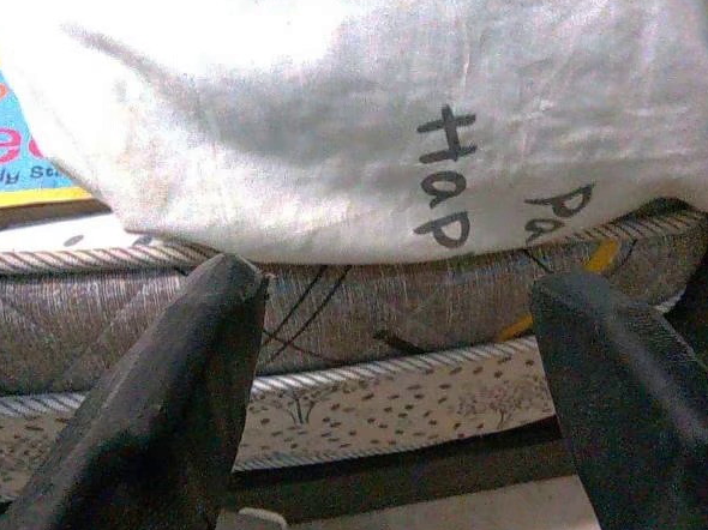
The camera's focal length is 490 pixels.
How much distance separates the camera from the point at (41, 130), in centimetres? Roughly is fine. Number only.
16
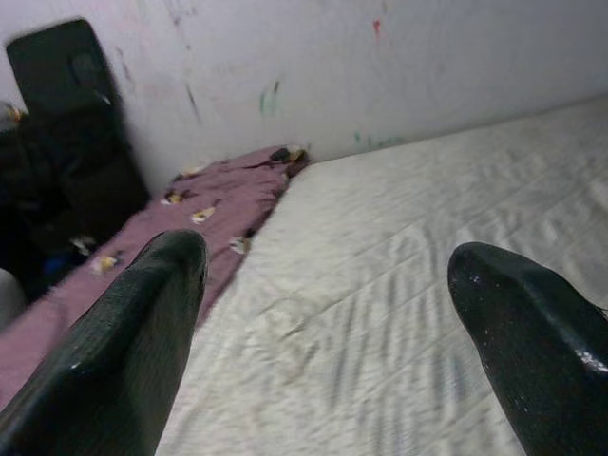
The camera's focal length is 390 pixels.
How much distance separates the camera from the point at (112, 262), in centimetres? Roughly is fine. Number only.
116
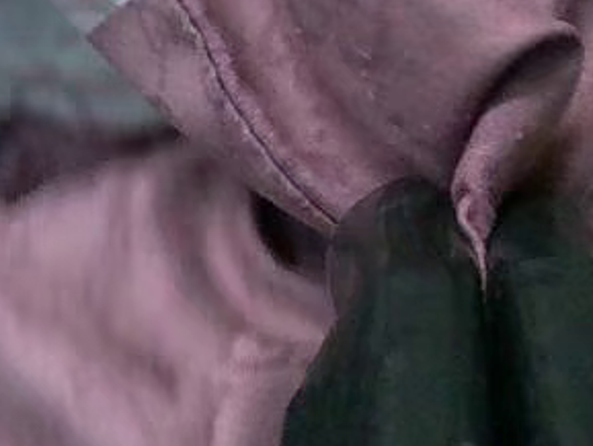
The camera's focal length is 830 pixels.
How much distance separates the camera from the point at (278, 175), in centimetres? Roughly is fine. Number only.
11
